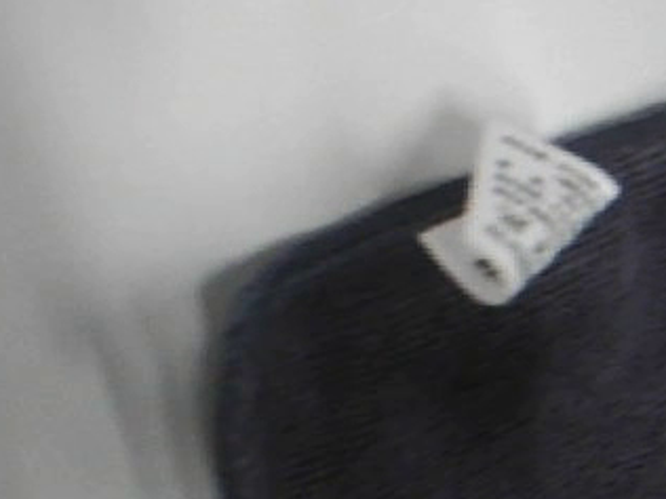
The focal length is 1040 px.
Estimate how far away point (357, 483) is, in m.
0.143
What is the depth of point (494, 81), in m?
0.147
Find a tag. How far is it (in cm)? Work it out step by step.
Location: (534, 198)
Endpoints: (445, 269), (564, 149)
Size in the image = sqrt((564 - 445)^2 + (269 - 149)^2) = 169 px
Physical size: about 2.3 cm
Distance = focal length * physical size / size in the image = 1040 * 2.3 / 169 = 14.2 cm
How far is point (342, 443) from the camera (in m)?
0.142
